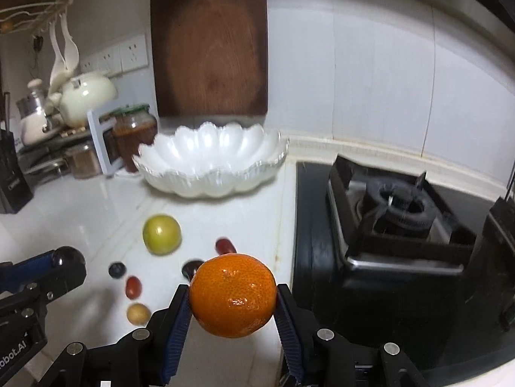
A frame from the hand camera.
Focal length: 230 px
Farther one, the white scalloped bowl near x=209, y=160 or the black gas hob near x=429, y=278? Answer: The white scalloped bowl.
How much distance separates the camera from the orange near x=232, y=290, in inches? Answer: 4 in.
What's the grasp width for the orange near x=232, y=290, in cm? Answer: 4 cm.
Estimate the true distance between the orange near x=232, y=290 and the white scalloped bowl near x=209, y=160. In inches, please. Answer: 17 in.
